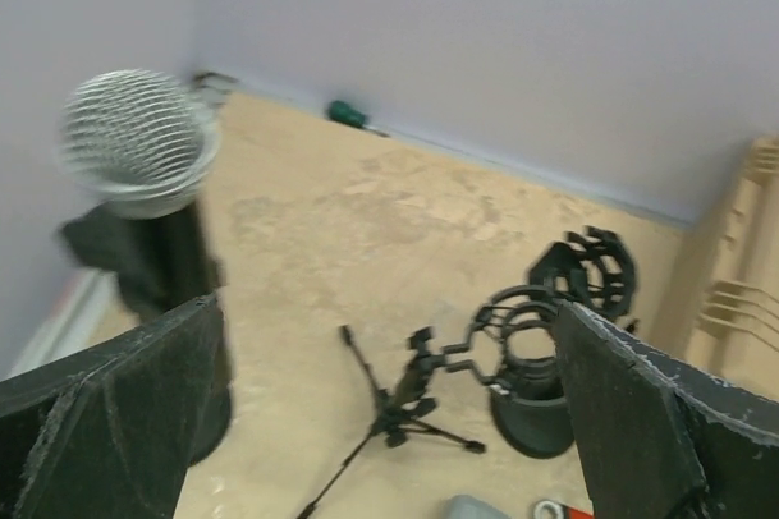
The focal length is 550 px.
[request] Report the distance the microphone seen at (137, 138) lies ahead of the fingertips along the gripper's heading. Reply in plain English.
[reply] Looking down the gripper's axis, the fingertips are behind the microphone seen at (137, 138) by 64 millimeters.
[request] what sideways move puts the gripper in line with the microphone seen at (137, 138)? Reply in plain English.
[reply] To line the gripper up with the microphone seen at (137, 138), it needs to move 88 millimeters to the left.
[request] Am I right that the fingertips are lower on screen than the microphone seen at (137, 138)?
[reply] Yes.
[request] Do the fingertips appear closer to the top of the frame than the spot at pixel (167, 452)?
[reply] Yes.
